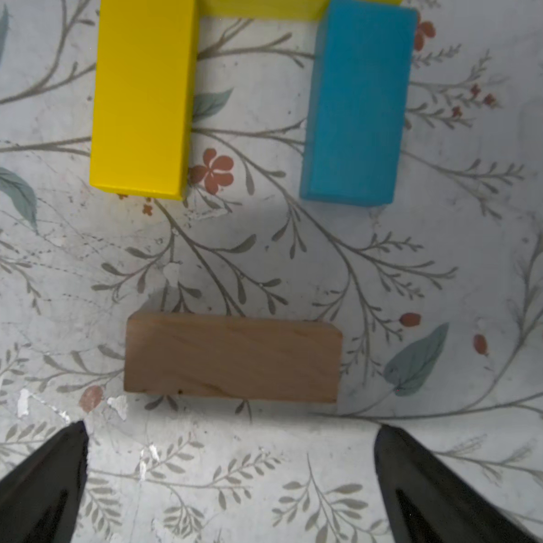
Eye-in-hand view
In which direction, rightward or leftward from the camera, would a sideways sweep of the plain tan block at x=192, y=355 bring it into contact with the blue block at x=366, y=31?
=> rightward
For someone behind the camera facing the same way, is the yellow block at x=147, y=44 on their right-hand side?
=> no
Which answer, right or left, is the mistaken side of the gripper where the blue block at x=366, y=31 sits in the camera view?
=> left
